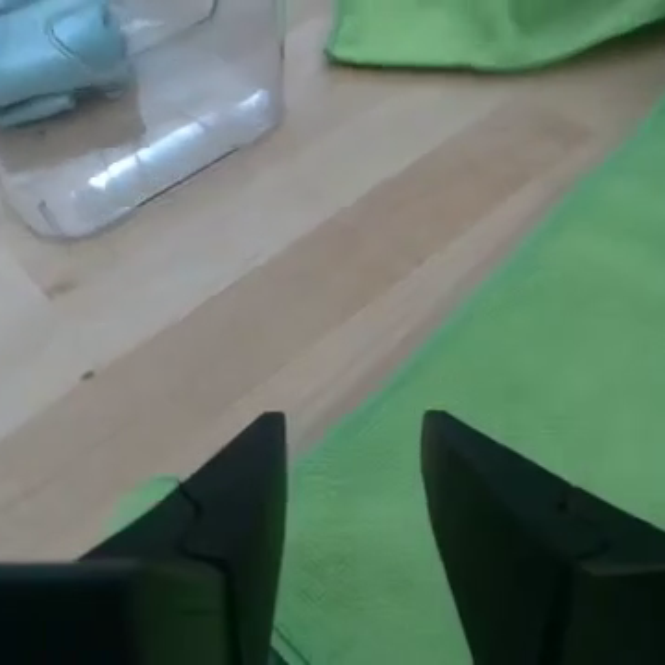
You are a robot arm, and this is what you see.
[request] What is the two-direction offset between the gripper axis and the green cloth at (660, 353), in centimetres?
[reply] Right: 11.4 centimetres, then down: 2.0 centimetres
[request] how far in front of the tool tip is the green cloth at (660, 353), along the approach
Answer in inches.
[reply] 3.8 inches
